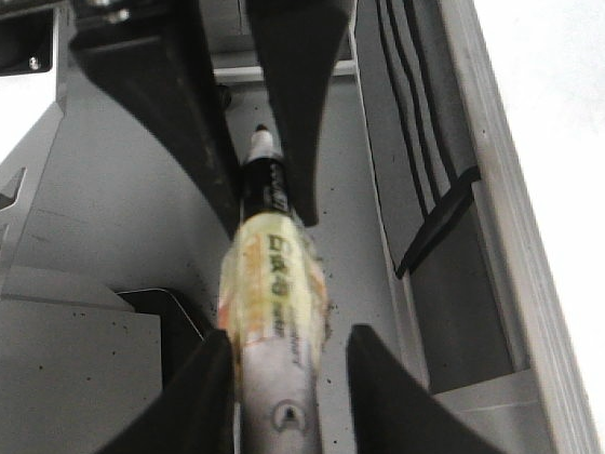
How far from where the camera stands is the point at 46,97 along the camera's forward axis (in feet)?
1.043

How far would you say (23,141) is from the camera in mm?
323

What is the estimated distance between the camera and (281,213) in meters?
0.137

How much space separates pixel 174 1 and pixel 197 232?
1.094 meters

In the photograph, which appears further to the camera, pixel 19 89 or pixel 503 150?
pixel 19 89

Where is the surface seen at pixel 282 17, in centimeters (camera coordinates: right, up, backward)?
(-0.4, 4.2, -10.7)

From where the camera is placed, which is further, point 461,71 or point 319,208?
point 319,208

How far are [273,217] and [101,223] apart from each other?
1.140m

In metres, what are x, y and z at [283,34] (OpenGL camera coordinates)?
(-0.004, 0.040, -0.110)

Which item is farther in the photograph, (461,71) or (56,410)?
(56,410)

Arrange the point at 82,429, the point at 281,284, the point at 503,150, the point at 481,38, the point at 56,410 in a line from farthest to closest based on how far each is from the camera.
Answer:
the point at 82,429 → the point at 56,410 → the point at 481,38 → the point at 503,150 → the point at 281,284

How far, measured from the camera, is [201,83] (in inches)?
4.73

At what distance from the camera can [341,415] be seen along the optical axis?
1.020 meters

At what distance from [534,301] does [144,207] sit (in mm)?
1055

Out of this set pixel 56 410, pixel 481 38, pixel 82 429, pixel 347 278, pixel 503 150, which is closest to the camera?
pixel 503 150

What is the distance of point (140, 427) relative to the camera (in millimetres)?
76

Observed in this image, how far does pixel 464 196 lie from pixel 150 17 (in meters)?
0.374

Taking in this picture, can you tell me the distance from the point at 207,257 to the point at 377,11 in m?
0.696

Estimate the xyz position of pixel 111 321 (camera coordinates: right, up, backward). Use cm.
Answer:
(-26.4, -13.1, -73.0)

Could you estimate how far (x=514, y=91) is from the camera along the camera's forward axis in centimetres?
28.8

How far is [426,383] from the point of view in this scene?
0.625 meters

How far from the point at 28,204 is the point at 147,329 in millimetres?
472

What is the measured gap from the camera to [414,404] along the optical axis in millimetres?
81
